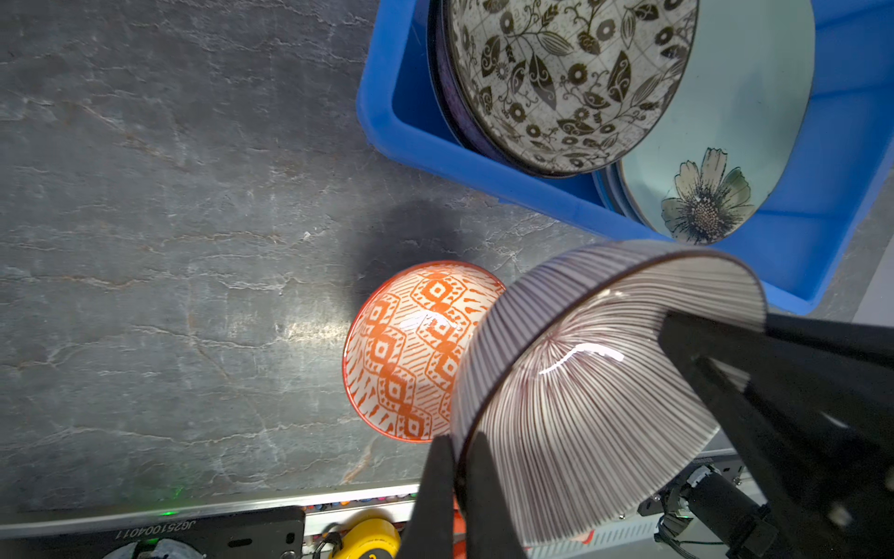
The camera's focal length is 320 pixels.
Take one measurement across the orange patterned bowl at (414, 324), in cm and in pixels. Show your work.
True size ≈ 11.1 cm
Edge pixels: (379, 431), (446, 261)
Size in pixels = √((446 - 379)² + (431 - 261)²) = 183 px
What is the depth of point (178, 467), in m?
0.22
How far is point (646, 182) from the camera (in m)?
0.24
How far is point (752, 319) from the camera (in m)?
0.11
